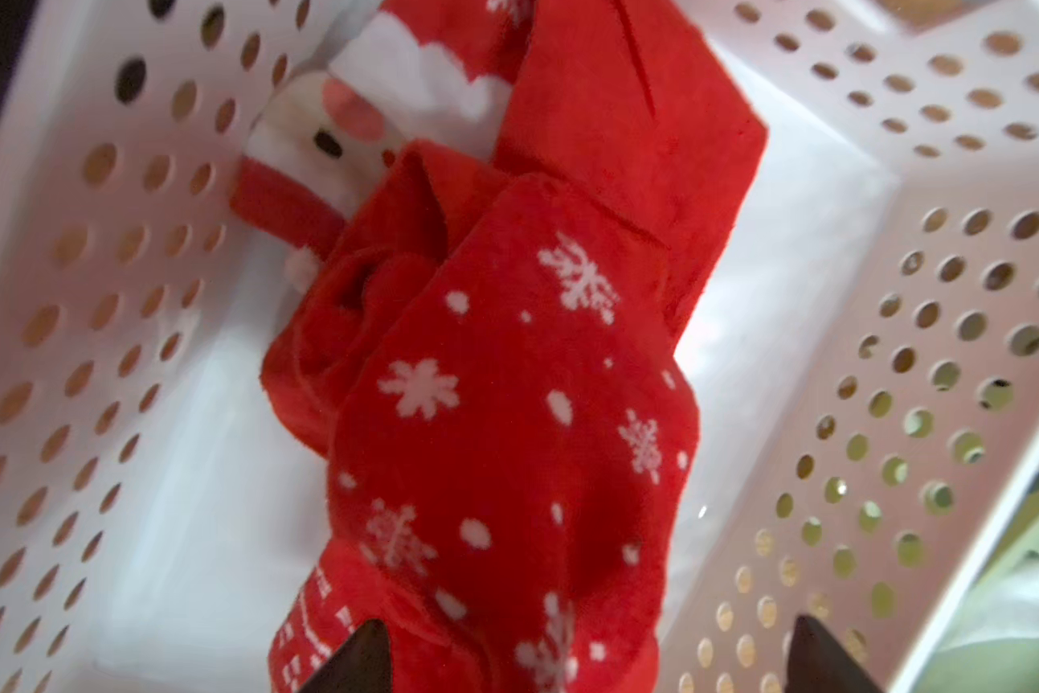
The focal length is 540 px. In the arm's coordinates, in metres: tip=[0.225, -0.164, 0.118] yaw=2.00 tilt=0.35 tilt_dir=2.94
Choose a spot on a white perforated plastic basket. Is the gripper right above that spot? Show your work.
White perforated plastic basket: at (96, 533)
Spot straight below the gripper: (579, 625)
Offset right in the picture ≈ -0.122 m
Offset up in the picture ≈ -0.010 m, after correcting for the viewing angle (in raw pixels, the point is above the landing spot)
Picture right, in the arm's axes = (cos(yaw), sin(yaw)) = (cos(2.00), sin(2.00)) = (-0.416, 0.909)
Picture up, in the arm's axes = (-sin(yaw), cos(yaw)) = (-0.909, -0.416)
Move = offset right * picture right + offset up * picture up = -0.122 * (-0.416, 0.909) + (-0.010) * (-0.909, -0.416) = (0.060, -0.107) m
Goal = tip + move = (0.225, -0.164) + (0.060, -0.107) = (0.285, -0.271) m
Length of the move = sqrt(0.060^2 + (-0.107)^2) = 0.123 m
Lined up (within 0.02 m)? 0.123 >= 0.02, so no
